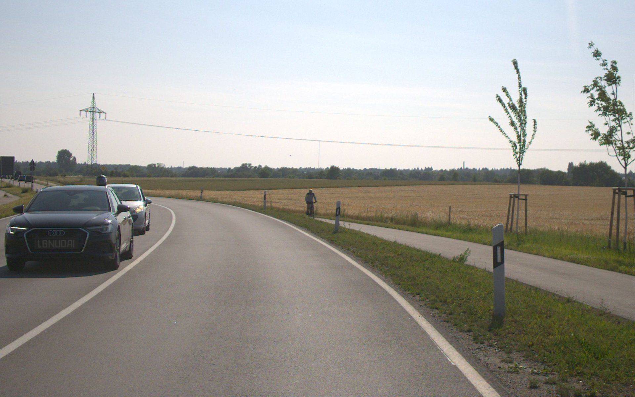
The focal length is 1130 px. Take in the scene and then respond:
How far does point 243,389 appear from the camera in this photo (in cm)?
829

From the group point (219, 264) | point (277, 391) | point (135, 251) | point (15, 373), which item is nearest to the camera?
point (277, 391)

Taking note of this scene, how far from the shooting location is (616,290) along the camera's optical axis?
1836 cm

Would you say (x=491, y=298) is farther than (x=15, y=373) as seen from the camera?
Yes

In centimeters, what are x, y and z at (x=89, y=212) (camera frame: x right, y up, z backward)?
(-385, -30, -1931)

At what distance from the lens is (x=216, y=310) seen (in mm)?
13331

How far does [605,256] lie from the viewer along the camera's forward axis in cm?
2788

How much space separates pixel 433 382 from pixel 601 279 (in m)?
13.2

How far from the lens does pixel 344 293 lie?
15.2 meters

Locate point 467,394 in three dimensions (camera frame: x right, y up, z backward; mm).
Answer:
(1095, -1424, -8139)

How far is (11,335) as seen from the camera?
1099cm

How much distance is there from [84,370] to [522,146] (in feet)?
109

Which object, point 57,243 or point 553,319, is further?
point 57,243

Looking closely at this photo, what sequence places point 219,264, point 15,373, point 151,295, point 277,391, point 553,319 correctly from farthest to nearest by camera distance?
point 219,264
point 151,295
point 553,319
point 15,373
point 277,391

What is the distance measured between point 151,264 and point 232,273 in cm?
216

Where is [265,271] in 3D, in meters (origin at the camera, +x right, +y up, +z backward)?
(-0.83, -1.28, -18.90)

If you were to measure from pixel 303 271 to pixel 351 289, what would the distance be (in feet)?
10.5

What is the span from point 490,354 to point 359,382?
205 cm

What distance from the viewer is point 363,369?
9.04 meters

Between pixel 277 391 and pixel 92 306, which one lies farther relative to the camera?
pixel 92 306

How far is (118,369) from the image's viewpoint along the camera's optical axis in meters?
9.11

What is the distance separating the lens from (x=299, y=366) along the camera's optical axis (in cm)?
936

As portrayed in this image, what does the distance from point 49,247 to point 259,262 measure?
4.00 meters
